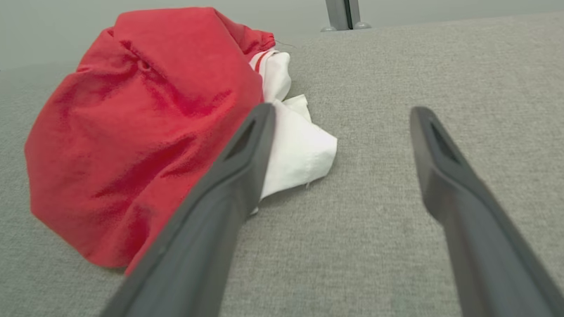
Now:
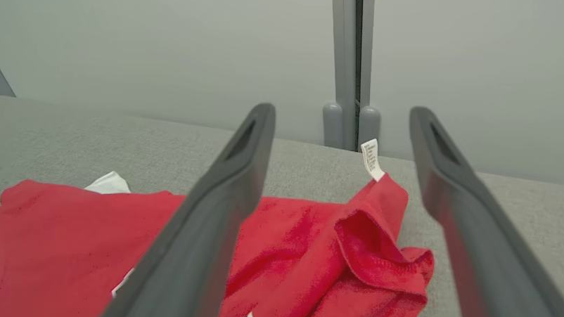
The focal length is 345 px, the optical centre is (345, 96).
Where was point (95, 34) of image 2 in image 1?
[93, 11]
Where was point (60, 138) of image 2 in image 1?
hidden
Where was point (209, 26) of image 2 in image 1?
out of view
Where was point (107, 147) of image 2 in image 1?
hidden
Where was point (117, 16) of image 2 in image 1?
out of view
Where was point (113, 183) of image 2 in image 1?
hidden
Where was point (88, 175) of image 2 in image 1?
hidden
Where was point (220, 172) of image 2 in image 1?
on the gripper
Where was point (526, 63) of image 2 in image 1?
out of view
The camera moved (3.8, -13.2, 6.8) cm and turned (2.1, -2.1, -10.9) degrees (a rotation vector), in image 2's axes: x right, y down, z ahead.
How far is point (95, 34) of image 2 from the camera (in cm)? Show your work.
Same point in image 1: (93, 11)
Lens distortion: too large to triangulate
Depth: about 72.6 cm
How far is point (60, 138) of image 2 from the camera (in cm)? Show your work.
Same point in image 1: hidden, so can't triangulate
Depth: about 38.5 cm
